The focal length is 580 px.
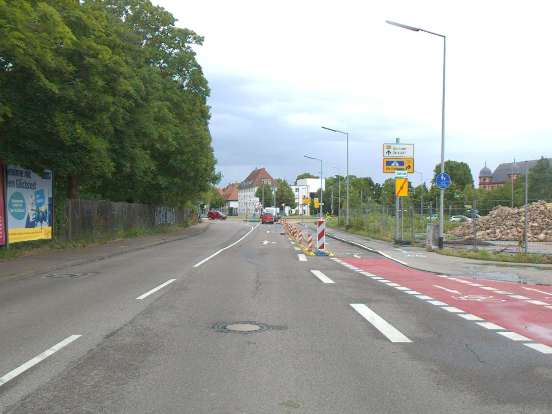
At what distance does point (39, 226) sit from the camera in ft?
69.1

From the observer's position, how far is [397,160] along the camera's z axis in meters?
29.5

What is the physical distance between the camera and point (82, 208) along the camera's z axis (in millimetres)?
26006

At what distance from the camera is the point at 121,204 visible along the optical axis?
108 feet

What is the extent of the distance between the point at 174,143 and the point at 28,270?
19.1 metres

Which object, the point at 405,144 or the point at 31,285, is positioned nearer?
the point at 31,285

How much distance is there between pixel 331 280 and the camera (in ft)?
42.0

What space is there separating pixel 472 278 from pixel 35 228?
48.6ft

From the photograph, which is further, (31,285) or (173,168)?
(173,168)

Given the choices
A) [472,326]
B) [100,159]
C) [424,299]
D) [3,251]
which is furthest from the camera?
[100,159]

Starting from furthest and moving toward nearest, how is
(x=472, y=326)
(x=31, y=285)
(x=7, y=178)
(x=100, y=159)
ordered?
1. (x=100, y=159)
2. (x=7, y=178)
3. (x=31, y=285)
4. (x=472, y=326)

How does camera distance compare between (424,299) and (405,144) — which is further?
(405,144)

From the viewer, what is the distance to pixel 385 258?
20.2 m

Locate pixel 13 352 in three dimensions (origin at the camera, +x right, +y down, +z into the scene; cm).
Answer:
(-281, 148, 619)

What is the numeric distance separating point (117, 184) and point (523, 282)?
2513 centimetres

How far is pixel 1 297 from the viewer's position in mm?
10236

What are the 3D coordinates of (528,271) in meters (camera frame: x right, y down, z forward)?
(6.87, 1.69, 16.02)

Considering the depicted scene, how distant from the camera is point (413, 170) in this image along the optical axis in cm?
2990

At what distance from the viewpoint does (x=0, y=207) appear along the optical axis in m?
18.2

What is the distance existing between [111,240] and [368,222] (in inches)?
823

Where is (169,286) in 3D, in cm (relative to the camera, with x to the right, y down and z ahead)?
(-211, 148, 1146)

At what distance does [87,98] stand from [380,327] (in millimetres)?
13692

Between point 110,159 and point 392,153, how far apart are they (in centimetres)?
1444
